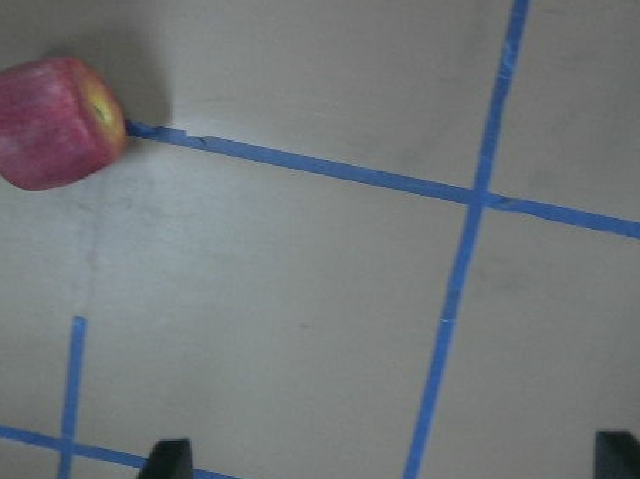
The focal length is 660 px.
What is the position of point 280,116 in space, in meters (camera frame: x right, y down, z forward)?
(-0.025, -0.077, 0.414)

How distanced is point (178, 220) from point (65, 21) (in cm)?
14.3

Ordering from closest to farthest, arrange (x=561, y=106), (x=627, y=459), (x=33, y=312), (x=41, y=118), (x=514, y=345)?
(x=627, y=459) → (x=41, y=118) → (x=561, y=106) → (x=514, y=345) → (x=33, y=312)

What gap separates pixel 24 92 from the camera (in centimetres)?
36.5

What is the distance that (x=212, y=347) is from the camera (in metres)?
0.459

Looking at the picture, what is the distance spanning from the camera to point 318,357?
17.83 inches

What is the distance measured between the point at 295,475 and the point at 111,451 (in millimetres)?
134

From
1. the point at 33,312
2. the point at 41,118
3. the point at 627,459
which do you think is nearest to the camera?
the point at 627,459

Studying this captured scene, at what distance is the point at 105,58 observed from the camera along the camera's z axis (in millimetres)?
417

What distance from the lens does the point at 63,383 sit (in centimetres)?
47.7

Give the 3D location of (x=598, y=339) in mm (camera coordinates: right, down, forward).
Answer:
(183, 66, 431)

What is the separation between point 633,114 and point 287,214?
22.3cm

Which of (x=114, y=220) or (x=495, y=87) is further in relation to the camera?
(x=114, y=220)

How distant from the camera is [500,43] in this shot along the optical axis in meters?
0.390

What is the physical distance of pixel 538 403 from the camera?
0.446 metres

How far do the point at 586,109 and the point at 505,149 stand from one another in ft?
0.175

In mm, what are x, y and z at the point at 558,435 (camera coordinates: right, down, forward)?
(163, 134, 451)

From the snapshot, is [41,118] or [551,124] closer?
[41,118]

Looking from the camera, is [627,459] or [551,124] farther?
[551,124]

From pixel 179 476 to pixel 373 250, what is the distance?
0.303 meters

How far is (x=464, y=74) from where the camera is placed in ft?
1.301

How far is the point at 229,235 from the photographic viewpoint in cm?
43.7

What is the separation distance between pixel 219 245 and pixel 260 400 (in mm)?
113
